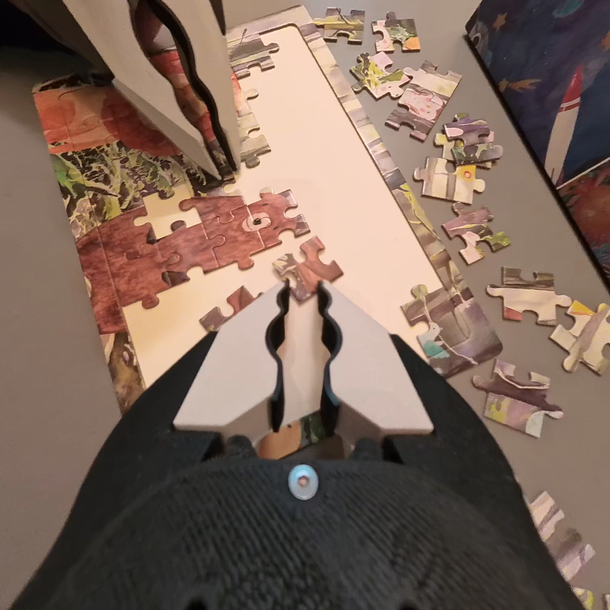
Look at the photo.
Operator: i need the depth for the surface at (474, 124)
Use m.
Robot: The surface at (474, 124) sits about 0.184m away.
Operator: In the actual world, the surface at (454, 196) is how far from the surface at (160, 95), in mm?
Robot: My estimate is 186mm.
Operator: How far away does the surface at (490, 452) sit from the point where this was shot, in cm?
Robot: Its depth is about 5.9cm.
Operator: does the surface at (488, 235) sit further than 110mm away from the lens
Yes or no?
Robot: Yes.
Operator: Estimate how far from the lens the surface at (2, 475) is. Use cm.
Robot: Depth: 13.6cm.
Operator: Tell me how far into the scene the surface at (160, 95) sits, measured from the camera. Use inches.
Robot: Somewhere near 5.3in.
